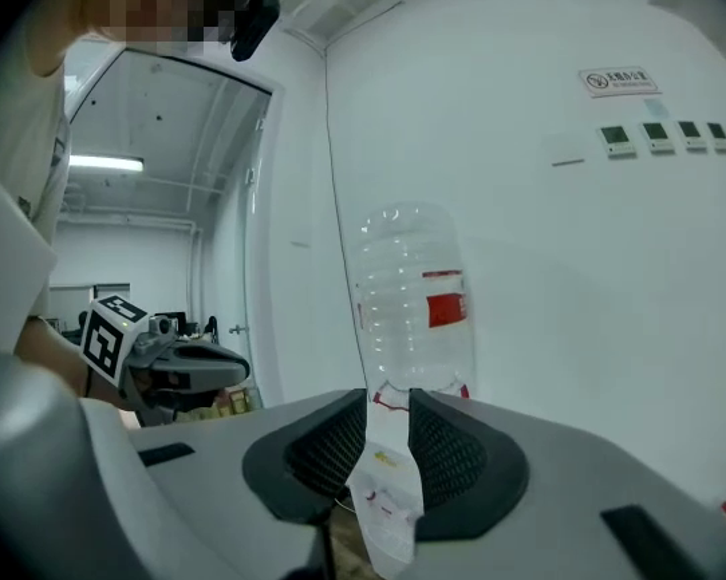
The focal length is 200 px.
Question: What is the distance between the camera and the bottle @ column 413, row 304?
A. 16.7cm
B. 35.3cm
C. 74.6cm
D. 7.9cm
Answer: B. 35.3cm

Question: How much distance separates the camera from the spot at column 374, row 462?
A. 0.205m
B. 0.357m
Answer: B. 0.357m

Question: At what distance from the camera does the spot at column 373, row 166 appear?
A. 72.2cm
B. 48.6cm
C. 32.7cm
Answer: A. 72.2cm

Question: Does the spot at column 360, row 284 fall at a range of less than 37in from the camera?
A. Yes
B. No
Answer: A. Yes

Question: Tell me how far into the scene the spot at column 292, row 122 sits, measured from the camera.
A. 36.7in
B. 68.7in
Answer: A. 36.7in

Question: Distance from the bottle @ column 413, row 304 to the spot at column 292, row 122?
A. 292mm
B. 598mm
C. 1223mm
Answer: C. 1223mm

